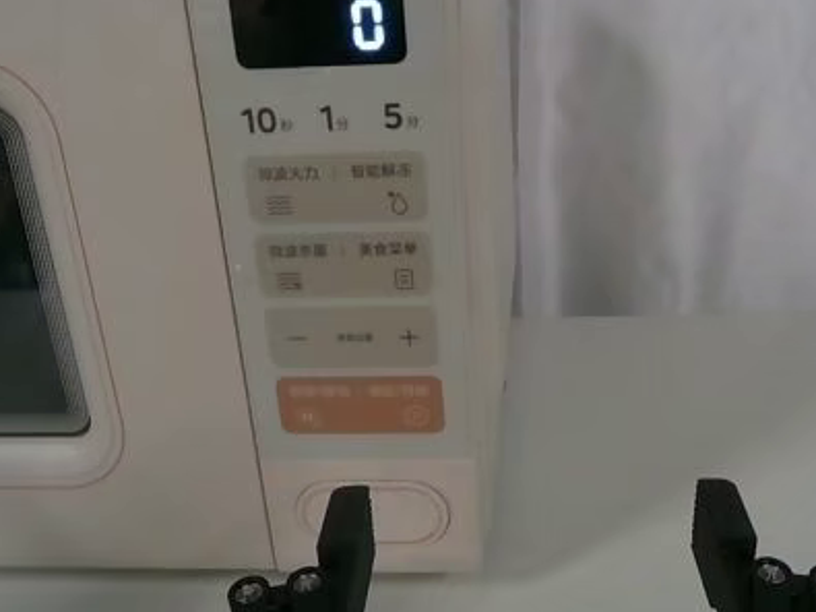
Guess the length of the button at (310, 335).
Tip to tip, the button at (310, 335) measures about 5.7cm.
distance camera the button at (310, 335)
The camera is separated from the button at (310, 335) by 28.0cm.
